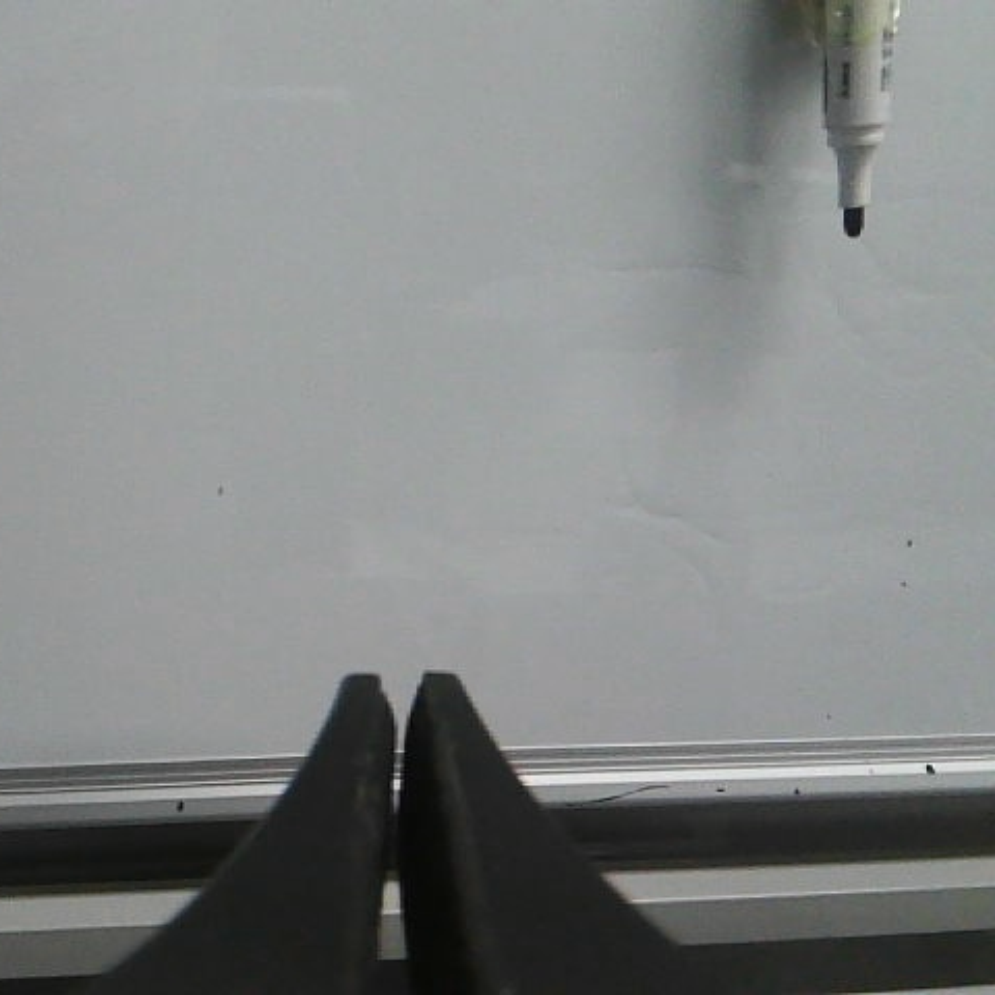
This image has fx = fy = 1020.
How far does the hand need to go straight ahead to be even with the uncapped white marker at (857,106)?
(a) 39 mm
(b) 157 mm
(c) 79 mm
b

Work out how much the end effector should move sideways and vertically to point at the uncapped white marker at (857,106).
(a) 110 mm right; 64 mm up
(b) 110 mm right; 64 mm down
(c) 110 mm left; 64 mm up
(d) 110 mm left; 64 mm down
a

